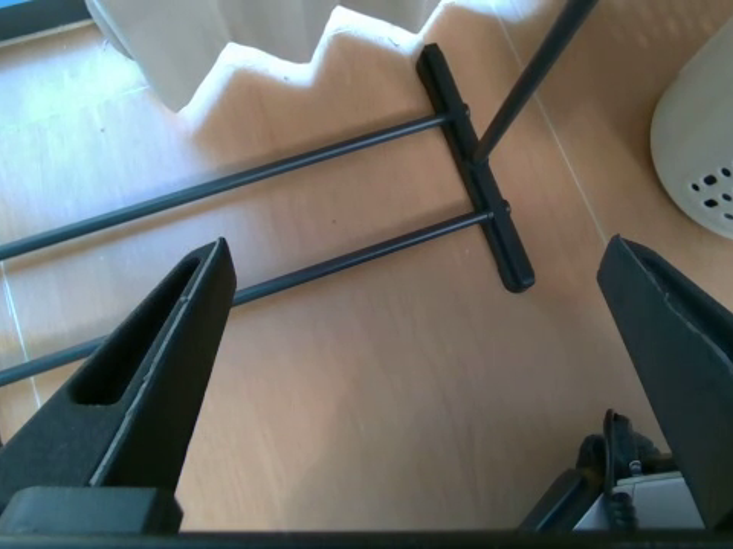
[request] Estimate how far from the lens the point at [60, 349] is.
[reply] 697 mm
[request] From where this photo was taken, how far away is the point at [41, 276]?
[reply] 714 mm
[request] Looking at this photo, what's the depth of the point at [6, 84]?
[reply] 763 mm
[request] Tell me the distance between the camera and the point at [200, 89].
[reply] 781 mm
